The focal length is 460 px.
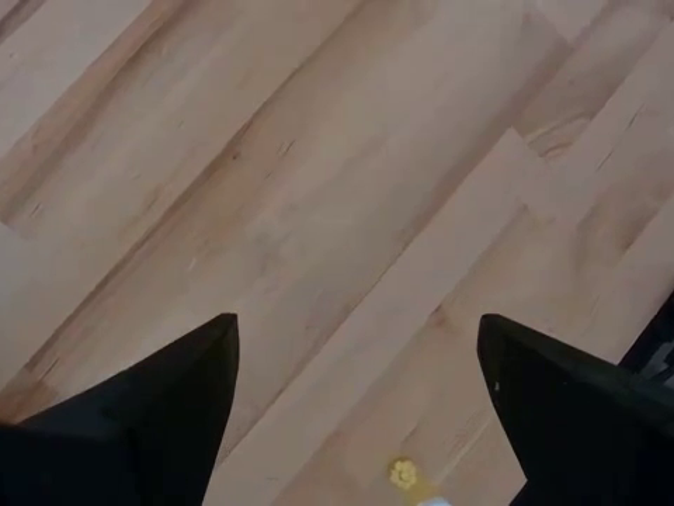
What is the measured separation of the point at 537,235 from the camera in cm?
34.7

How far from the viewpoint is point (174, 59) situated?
287 millimetres

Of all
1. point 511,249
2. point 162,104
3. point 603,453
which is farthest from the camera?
point 511,249

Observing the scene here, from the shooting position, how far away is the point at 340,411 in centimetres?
32.0

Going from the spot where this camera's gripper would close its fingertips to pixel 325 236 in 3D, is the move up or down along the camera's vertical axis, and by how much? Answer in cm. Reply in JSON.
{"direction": "up", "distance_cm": 3.1}

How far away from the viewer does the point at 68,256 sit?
0.914 feet

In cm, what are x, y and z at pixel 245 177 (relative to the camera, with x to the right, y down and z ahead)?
(-6.1, -5.0, 30.0)

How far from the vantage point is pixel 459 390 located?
0.339 meters

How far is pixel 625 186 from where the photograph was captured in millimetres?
362

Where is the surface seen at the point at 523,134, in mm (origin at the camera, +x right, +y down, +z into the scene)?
(138, -88, 342)

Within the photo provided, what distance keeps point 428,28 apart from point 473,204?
12.8 cm

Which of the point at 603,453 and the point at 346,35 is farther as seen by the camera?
the point at 346,35

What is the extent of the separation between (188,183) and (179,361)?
0.235 m

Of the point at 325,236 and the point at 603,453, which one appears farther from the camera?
the point at 325,236

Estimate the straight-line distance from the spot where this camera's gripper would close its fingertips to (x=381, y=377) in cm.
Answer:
22.8

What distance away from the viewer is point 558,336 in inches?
13.97

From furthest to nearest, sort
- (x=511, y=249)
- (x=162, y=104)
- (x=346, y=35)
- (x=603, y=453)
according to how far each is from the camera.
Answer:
(x=511, y=249) → (x=346, y=35) → (x=162, y=104) → (x=603, y=453)

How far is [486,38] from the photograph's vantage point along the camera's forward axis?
33.2cm

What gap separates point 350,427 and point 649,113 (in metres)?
0.336

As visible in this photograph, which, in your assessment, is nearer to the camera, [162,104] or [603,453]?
[603,453]

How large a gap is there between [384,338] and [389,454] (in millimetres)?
86

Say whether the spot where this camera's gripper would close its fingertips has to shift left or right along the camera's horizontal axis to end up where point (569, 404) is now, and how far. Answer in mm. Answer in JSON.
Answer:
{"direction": "right", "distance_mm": 31}

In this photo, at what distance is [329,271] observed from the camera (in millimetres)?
315

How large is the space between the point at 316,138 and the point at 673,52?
0.297 meters

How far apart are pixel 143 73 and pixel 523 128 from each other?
0.267 metres

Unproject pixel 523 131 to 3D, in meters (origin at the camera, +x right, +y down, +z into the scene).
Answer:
(0.138, -0.090, 0.341)

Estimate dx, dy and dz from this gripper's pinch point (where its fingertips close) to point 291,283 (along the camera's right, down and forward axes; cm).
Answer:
(-3.8, 0.0, 20.0)
